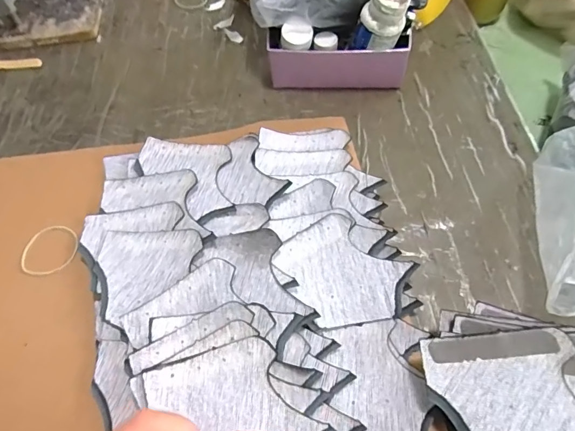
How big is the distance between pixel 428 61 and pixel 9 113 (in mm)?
552

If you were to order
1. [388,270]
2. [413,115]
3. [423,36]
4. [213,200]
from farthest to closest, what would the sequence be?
1. [423,36]
2. [413,115]
3. [213,200]
4. [388,270]

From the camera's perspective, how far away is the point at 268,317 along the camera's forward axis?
346mm

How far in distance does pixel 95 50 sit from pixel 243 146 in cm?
31.6

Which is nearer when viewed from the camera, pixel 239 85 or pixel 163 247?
pixel 163 247

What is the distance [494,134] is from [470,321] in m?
0.246

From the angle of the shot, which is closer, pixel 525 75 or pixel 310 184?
pixel 310 184

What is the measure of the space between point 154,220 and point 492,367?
0.321m

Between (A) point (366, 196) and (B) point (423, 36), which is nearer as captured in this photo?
(A) point (366, 196)

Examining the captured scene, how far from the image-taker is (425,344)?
1.035 feet

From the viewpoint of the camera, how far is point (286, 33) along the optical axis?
476mm

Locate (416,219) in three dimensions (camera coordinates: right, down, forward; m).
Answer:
(0.133, 0.004, 0.427)

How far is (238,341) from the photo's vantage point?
1.111ft

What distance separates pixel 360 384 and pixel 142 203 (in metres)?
0.275

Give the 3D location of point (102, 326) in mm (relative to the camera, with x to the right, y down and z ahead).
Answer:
(-164, 99, 367)

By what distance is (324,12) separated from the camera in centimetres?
45.9

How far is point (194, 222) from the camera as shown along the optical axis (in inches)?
15.76

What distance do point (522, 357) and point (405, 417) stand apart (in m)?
0.098

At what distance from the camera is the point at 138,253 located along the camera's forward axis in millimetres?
396

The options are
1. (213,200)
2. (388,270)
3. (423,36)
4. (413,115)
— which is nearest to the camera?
(388,270)

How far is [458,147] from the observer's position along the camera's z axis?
0.465 meters

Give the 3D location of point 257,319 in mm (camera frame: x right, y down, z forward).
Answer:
(-25, 88, 346)

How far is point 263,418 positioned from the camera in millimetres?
323
